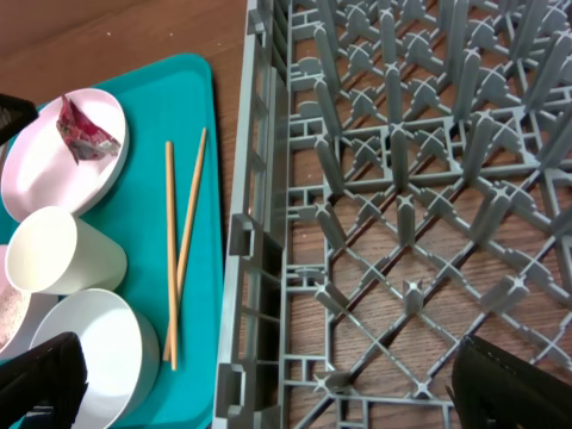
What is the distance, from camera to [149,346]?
32.7 cm

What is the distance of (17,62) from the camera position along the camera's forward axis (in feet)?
1.96

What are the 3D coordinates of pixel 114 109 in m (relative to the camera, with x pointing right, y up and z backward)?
(-0.208, 0.128, -0.458)

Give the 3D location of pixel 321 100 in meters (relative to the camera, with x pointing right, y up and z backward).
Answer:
(0.029, 0.095, -0.324)

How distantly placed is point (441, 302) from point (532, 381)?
0.782ft

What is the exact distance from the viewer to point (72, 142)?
16.70 inches

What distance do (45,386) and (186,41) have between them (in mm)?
501

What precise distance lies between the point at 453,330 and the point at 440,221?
8.5cm

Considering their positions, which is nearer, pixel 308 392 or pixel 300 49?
pixel 308 392

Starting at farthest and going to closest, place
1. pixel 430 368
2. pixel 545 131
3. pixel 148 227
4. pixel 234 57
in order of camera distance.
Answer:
pixel 234 57
pixel 148 227
pixel 545 131
pixel 430 368

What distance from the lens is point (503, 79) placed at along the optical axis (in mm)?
326

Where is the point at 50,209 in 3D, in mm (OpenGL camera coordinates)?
(-209, 5, -331)

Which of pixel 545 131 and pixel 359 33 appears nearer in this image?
pixel 545 131

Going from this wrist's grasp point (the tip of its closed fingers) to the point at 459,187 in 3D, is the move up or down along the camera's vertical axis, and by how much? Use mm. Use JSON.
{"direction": "up", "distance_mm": 56}

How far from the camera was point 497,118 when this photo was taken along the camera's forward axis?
0.33 m

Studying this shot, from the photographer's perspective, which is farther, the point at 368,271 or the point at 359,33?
the point at 359,33

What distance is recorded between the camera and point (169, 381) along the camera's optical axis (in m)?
0.33

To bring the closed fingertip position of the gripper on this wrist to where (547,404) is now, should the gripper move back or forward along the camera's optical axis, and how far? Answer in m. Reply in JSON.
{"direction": "back", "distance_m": 0.028}

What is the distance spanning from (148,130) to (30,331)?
24.7 centimetres

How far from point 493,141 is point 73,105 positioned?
467 mm

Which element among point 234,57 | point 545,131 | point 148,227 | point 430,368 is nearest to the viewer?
point 430,368

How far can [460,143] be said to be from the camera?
0.33m

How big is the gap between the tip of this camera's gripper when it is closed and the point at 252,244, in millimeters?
176

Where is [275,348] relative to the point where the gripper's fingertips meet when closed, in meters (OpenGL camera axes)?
(-0.003, -0.071, -0.209)

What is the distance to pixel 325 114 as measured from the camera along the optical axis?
1.112 ft

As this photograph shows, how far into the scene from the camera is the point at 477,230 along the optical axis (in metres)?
0.28

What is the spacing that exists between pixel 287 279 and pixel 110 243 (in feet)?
0.59
